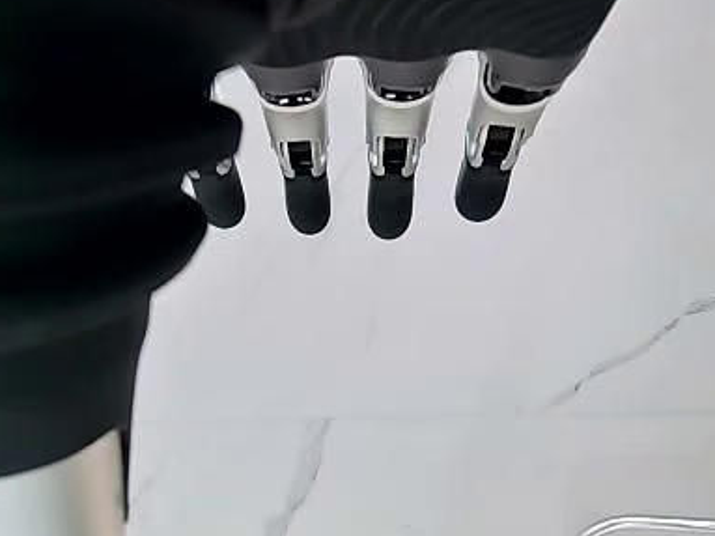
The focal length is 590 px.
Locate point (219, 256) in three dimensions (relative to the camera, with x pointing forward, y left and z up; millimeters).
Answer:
(965, 230, 17)

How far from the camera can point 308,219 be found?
0.709 ft

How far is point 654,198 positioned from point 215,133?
754mm

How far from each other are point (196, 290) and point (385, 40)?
38.12 inches

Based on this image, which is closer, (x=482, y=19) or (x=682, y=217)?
(x=482, y=19)

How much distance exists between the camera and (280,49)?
0.097 meters

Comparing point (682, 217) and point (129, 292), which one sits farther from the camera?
point (682, 217)

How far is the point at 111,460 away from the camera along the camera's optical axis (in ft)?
0.271

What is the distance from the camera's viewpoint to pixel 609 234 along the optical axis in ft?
2.477

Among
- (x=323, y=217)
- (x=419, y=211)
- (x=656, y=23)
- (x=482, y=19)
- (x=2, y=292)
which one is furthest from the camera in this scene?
(x=419, y=211)

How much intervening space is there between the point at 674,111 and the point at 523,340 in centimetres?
34.2

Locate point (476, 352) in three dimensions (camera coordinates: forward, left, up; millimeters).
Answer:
(875, -175, -126)

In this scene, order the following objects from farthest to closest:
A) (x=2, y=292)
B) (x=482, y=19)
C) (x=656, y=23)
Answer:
(x=656, y=23) > (x=482, y=19) > (x=2, y=292)

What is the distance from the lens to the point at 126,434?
88 millimetres

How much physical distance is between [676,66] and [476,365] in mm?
455

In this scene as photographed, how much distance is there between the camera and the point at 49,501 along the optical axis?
0.072 m

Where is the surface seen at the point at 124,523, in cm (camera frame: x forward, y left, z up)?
(9.5, 3.9, -4.3)

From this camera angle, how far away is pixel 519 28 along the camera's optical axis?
8.8 centimetres

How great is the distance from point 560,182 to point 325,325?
1.361ft

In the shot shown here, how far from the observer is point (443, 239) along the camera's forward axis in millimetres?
827

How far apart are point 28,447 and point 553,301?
0.802m

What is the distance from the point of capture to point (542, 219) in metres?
0.775
